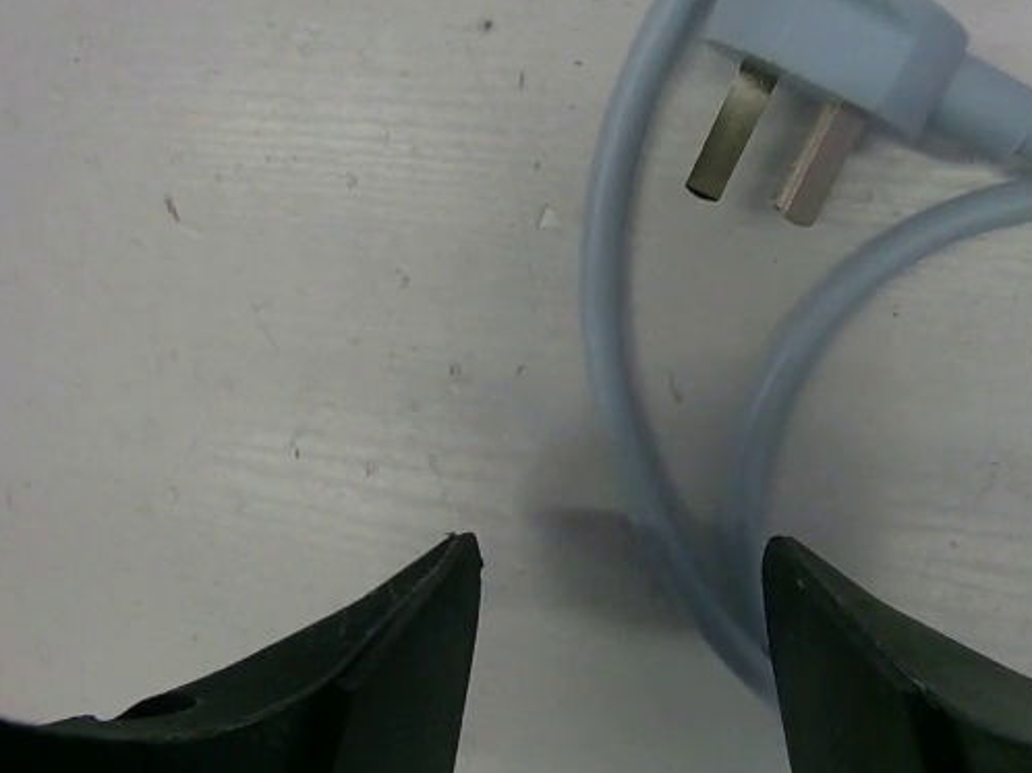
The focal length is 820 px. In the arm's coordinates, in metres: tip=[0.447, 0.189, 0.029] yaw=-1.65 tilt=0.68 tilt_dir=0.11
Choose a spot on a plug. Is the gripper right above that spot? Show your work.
Plug: at (821, 21)
Going straight down, the gripper lands at: (633, 532)
Gap right in the picture ≈ 0.031 m
Gap up in the picture ≈ 0.084 m
Picture right, in the arm's axes = (cos(yaw), sin(yaw)) = (cos(-1.65), sin(-1.65)) = (-0.079, -0.997)
Picture up, in the arm's axes = (-sin(yaw), cos(yaw)) = (0.997, -0.079)
Move = gap right × picture right + gap up × picture up = 0.031 × (-0.079, -0.997) + 0.084 × (0.997, -0.079) = (0.081, -0.038) m
Goal = tip + move = (0.447, 0.189) + (0.081, -0.038) = (0.528, 0.151) m
Distance to move = √(0.081² + (-0.038)²) = 0.089 m
Lined up (within 0.02 m)? 0.089 ≥ 0.02, so no
